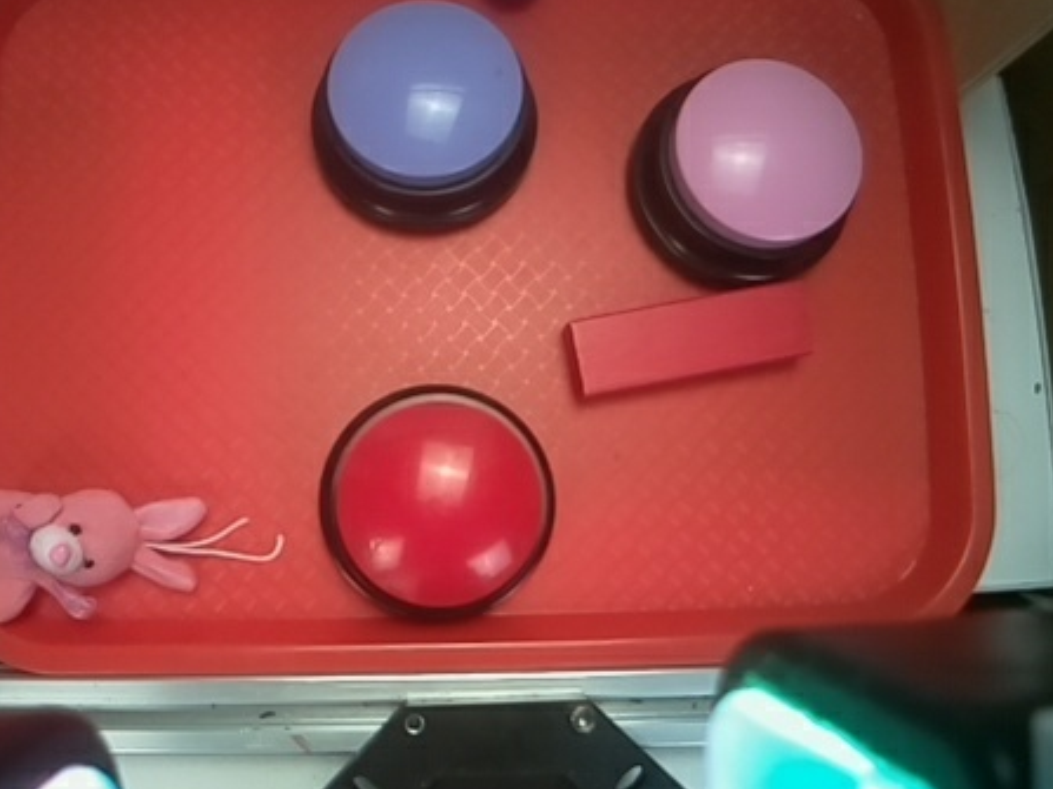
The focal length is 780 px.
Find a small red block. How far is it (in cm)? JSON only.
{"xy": [691, 342], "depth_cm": 29.1}
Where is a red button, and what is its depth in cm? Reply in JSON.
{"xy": [434, 491], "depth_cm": 26.3}
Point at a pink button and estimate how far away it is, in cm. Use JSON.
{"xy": [762, 154], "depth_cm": 27.6}
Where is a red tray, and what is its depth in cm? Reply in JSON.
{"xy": [135, 257], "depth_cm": 30.7}
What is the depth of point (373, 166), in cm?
28.0
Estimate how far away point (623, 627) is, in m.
0.293
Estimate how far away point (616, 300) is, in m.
0.306
